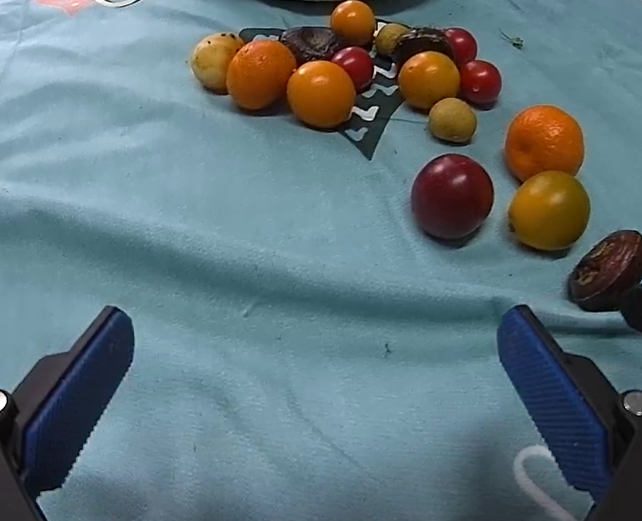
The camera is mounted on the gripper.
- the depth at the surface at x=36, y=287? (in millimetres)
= 180
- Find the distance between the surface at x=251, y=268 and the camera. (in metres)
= 0.185
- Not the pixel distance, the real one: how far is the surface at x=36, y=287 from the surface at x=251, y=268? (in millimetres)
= 104
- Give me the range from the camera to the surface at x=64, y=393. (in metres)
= 0.077
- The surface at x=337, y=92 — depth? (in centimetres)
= 23.0
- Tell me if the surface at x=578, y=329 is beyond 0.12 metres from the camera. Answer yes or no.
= yes
